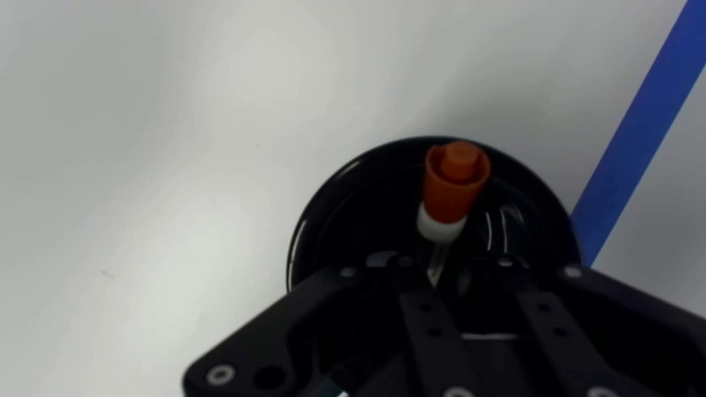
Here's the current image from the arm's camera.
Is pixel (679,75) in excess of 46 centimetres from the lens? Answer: No.
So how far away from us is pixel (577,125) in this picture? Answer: 0.218 metres.
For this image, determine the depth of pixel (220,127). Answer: 0.233 metres.
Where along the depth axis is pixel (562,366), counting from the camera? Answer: 0.076 metres.
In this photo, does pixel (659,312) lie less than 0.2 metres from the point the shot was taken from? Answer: Yes.
